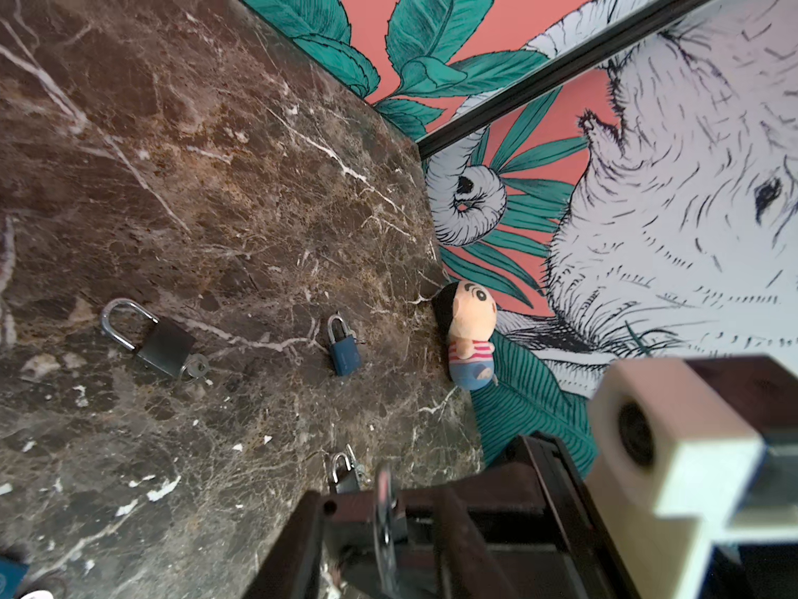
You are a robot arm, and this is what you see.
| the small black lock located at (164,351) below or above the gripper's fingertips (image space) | above |
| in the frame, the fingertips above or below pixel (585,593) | above |
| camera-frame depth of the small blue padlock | 39.3 centimeters |
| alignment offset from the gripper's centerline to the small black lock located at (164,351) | 14.1 centimeters to the left, then 4.9 centimeters down |
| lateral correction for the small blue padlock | left |
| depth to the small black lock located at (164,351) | 24.5 centimeters |
